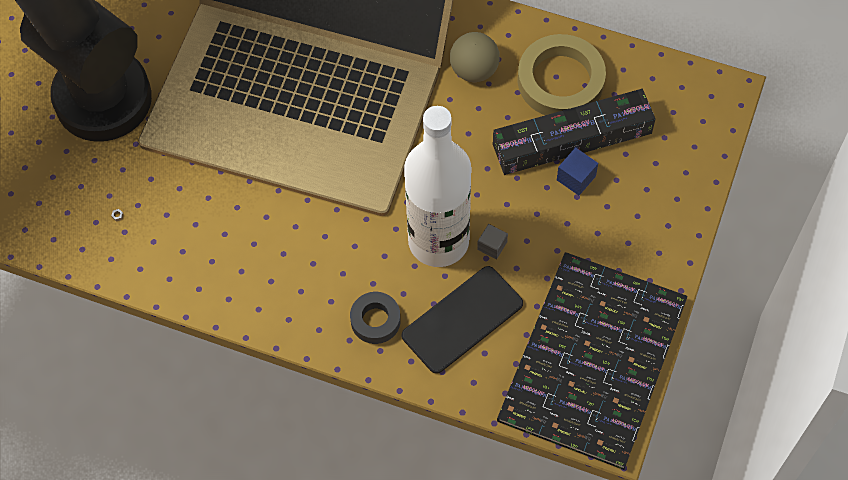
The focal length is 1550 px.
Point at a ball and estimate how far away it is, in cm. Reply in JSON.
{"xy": [474, 57], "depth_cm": 196.2}
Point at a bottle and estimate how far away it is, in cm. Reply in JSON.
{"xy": [438, 193], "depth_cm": 173.0}
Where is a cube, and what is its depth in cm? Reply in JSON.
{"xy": [577, 171], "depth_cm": 191.7}
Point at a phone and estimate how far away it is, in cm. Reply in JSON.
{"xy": [462, 319], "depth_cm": 186.4}
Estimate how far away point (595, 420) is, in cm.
180.2
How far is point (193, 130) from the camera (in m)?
1.977
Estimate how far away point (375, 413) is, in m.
2.589
